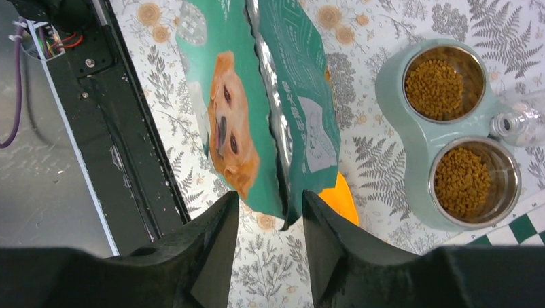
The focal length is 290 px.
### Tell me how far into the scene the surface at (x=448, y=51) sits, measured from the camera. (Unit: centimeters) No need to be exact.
44

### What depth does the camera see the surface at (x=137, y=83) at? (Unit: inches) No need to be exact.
20

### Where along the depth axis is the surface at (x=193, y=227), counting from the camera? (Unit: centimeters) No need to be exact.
9

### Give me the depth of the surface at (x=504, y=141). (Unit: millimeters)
424

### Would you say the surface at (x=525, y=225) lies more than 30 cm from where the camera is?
Yes

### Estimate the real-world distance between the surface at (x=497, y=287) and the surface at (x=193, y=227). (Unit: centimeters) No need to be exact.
8

